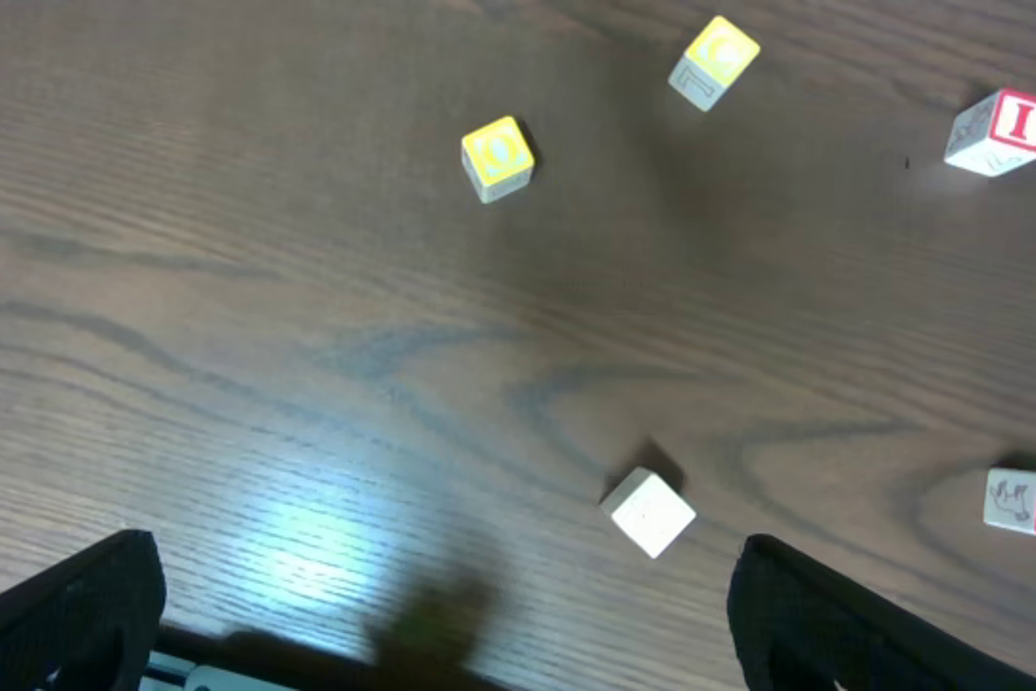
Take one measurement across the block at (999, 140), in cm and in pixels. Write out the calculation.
Physical size ≈ 4.4 cm
Edge pixels: (990, 176), (1012, 91)
Size in the image = √((1012 - 990)² + (176 - 91)²) = 88 px
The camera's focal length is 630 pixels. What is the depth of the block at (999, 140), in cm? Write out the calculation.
Depth = focal length × physical size / size in the image = 630 × 4.4 / 88 = 31.5 cm
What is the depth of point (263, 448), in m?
0.343
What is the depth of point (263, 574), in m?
0.336
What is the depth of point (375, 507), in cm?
33.8
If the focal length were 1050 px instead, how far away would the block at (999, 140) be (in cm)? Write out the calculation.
Depth = focal length × physical size / size in the image = 1050 × 4.4 / 88 = 52.5 cm
